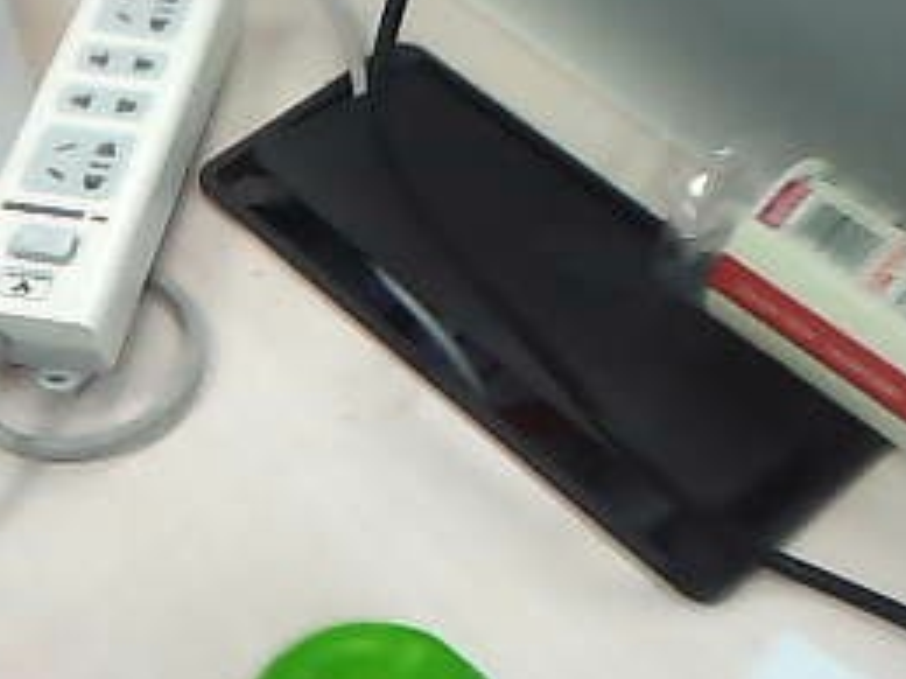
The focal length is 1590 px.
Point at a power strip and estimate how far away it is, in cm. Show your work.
Location: (43, 295)
Opposite edges: (21, 130), (175, 188)
Size in pixels = sqrt((175 - 21)^2 + (188 - 130)^2) = 165 px
True size ≈ 5.9 cm
Distance from the camera = focal length * true size / size in pixels = 1590 * 5.9 / 165 = 56.9 cm
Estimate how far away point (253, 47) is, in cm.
65.9
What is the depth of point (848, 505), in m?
0.528
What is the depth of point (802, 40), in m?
0.540
